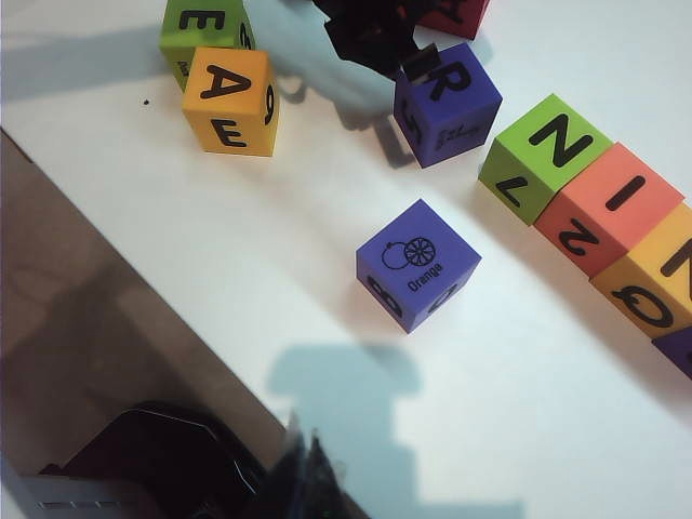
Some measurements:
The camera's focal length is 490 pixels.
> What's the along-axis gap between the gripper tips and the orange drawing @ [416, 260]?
Roughly 178 mm ahead of the tips.
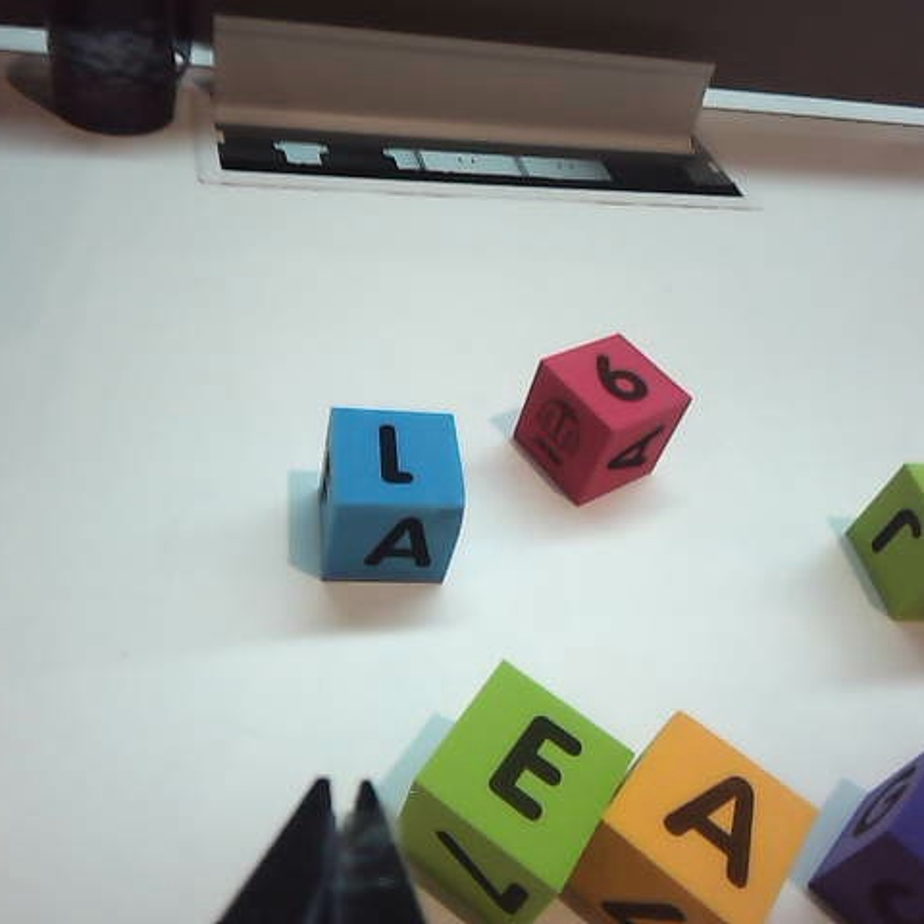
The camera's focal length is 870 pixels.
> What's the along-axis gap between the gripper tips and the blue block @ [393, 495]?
Roughly 211 mm ahead of the tips.
